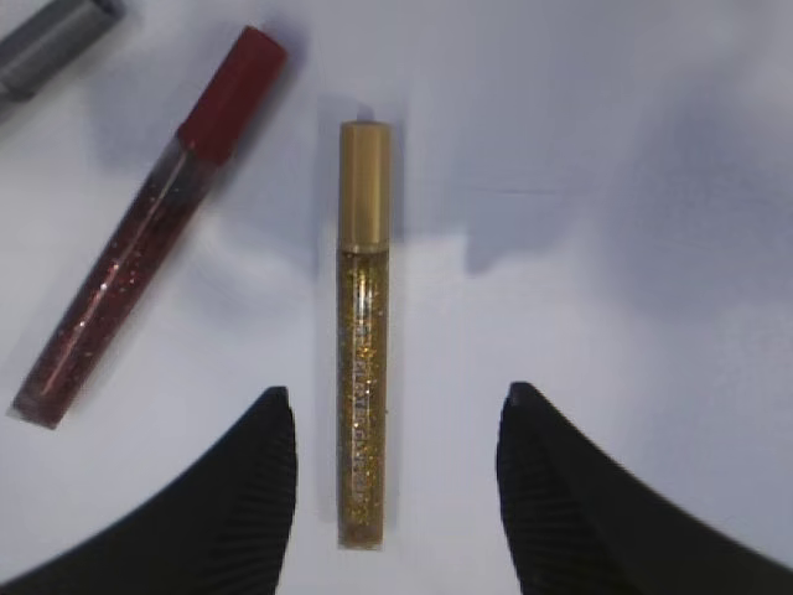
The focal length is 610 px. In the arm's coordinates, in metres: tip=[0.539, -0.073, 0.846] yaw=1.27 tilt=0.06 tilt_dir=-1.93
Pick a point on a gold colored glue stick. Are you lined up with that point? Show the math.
Gold colored glue stick: pixel (364, 205)
Spot straight below the gripper: (401, 284)
Error right in the image ≈ -0.009 m
Error up in the image ≈ 0.025 m
Image right, in the arm's axes = (cos(yaw), sin(yaw)) = (cos(1.27), sin(1.27)) = (0.296, 0.955)
Image up, in the arm's axes = (-sin(yaw), cos(yaw)) = (-0.955, 0.296)
Move = error right · image right + error up · image up = -0.009 · (0.296, 0.955) + 0.025 · (-0.955, 0.296) = (-0.027, -0.001) m
Goal = tip + move = (0.539, -0.073) + (-0.027, -0.001) = (0.512, -0.074) m
Distance to move = √((-0.027)² + (-0.001)²) = 0.027 m
Lined up (within 0.02 m)? 0.027 ≥ 0.02, so no
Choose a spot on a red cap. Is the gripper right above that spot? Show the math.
Red cap: pixel (249, 71)
Spot straight below the gripper: (401, 284)
Error right in the image ≈ -0.036 m
Error up in the image ≈ 0.057 m
Image right, in the arm's axes = (cos(yaw), sin(yaw)) = (cos(1.27), sin(1.27)) = (0.296, 0.955)
Image up, in the arm's axes = (-sin(yaw), cos(yaw)) = (-0.955, 0.296)
Move = error right · image right + error up · image up = -0.036 · (0.296, 0.955) + 0.057 · (-0.955, 0.296) = (-0.065, -0.018) m
Goal = tip + move = (0.539, -0.073) + (-0.065, -0.018) = (0.474, -0.091) m
Distance to move = √((-0.065)² + (-0.018)²) = 0.067 m
Lined up (within 0.02 m)? 0.067 ≥ 0.02, so no
